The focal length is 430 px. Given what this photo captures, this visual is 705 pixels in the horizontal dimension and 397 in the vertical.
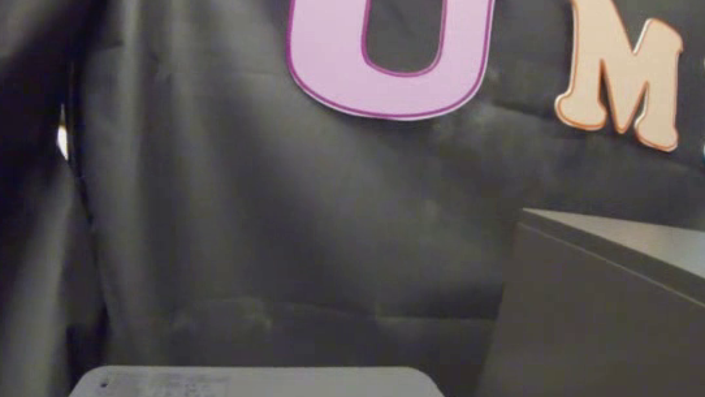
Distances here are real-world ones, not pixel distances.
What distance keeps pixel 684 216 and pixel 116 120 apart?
0.94 metres

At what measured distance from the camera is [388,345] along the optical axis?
58.7cm

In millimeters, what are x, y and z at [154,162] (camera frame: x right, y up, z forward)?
(-231, 59, 466)

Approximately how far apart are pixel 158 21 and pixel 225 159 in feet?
0.78

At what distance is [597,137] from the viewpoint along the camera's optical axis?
579 millimetres

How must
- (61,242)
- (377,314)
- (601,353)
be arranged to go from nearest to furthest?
(601,353) < (61,242) < (377,314)

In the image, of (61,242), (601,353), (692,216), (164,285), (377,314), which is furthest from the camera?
(692,216)

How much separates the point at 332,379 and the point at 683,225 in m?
0.75

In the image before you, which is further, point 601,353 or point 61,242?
point 61,242

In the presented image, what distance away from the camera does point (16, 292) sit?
0.30 metres

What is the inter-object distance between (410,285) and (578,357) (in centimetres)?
35.0

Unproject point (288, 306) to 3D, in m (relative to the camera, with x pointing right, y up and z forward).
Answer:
(-0.089, -0.168, 0.563)

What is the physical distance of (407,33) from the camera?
52.6cm

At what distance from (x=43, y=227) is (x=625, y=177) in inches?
31.62

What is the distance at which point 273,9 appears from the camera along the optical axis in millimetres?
510

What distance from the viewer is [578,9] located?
51.2 centimetres

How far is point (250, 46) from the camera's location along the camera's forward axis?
0.52m

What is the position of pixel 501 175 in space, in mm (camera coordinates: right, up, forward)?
(206, 44, 574)

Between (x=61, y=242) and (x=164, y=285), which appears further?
(x=164, y=285)

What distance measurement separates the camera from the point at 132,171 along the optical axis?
418mm

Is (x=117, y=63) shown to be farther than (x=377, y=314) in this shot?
No

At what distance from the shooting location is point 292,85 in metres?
0.53

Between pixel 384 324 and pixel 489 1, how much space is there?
0.55 metres
